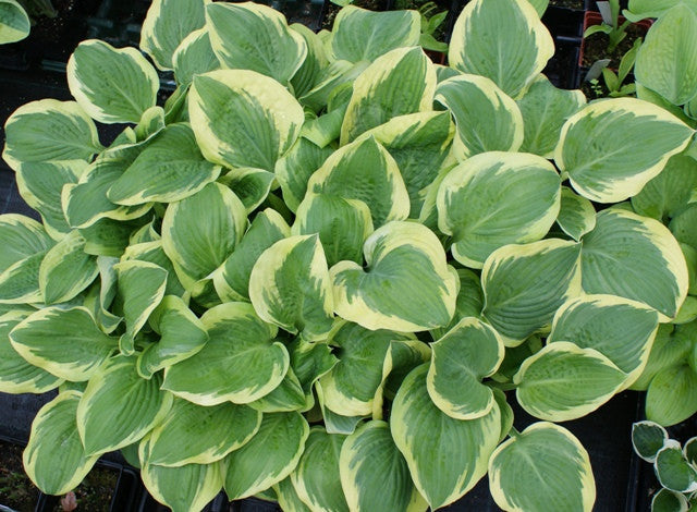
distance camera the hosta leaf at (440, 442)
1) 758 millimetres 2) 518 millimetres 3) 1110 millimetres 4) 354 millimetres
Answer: 3
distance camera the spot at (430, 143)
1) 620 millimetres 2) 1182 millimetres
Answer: 2
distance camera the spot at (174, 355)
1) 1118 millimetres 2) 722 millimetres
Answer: 1
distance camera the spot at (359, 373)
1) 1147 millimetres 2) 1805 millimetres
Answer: 1
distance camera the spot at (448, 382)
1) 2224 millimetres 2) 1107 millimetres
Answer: 2
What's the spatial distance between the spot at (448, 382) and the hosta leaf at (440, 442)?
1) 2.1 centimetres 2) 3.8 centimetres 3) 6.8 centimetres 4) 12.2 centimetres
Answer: 3
